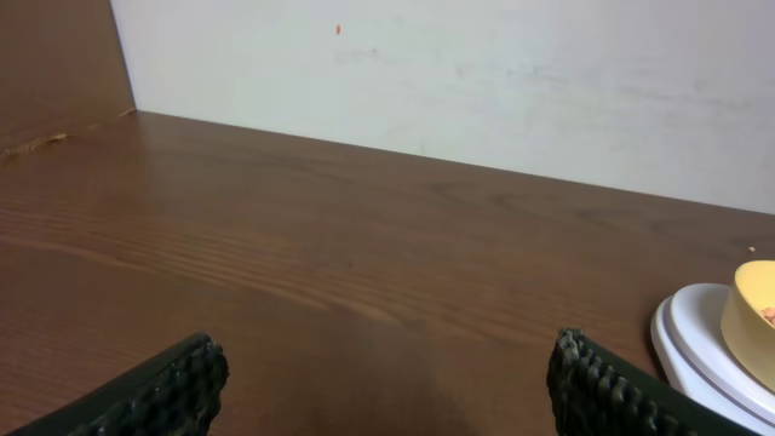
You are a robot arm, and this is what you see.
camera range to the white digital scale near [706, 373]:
27.0cm
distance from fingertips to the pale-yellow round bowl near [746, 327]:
29.0cm
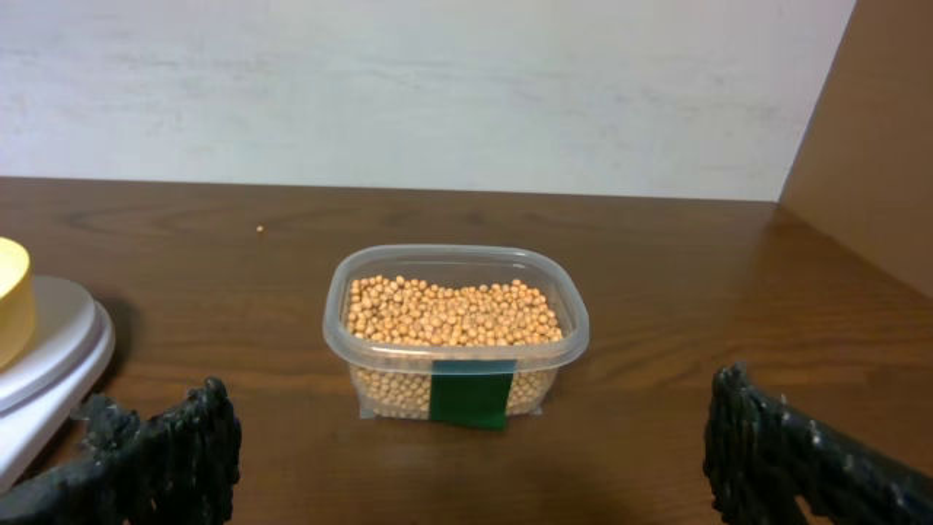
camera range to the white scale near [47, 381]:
26.4cm
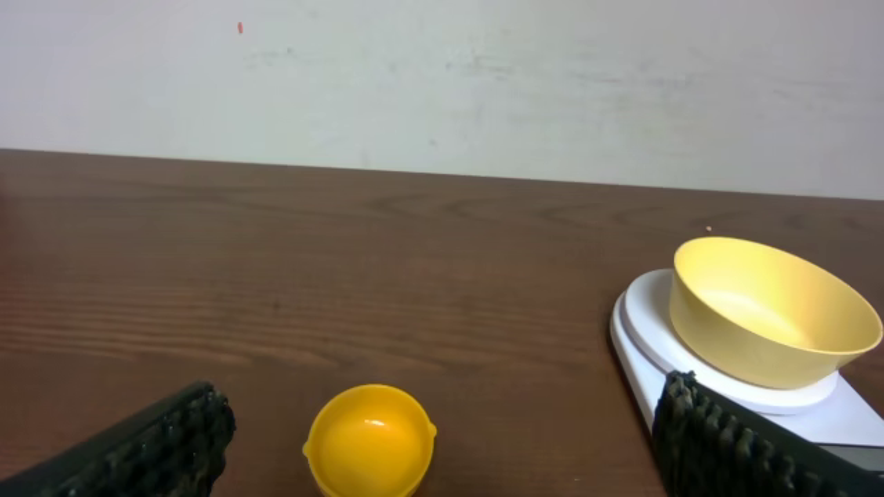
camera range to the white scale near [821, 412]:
28.1cm
